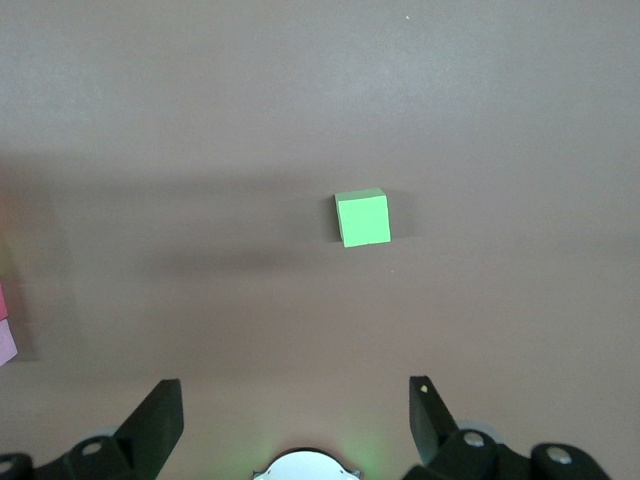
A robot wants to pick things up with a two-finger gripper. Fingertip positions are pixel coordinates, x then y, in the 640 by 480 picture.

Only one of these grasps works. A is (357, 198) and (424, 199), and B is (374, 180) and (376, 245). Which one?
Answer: B

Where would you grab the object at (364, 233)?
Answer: [[332, 220], [392, 211]]

